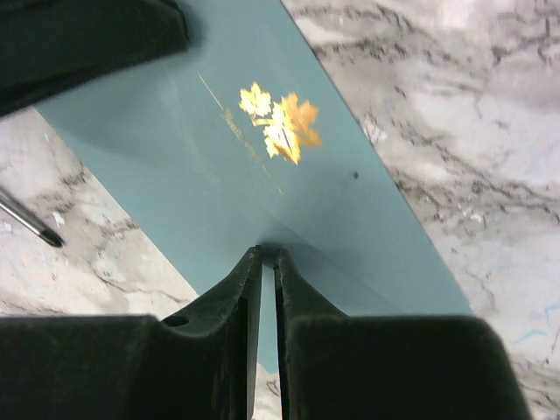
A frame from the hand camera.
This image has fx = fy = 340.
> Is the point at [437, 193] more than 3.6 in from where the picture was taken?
yes
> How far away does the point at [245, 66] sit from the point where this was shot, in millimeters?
about 120 mm
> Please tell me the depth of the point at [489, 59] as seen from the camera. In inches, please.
about 4.1 in
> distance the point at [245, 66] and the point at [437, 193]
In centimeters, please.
about 8.3 cm
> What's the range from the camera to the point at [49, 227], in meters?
about 0.181 m
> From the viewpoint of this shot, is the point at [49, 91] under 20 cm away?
yes
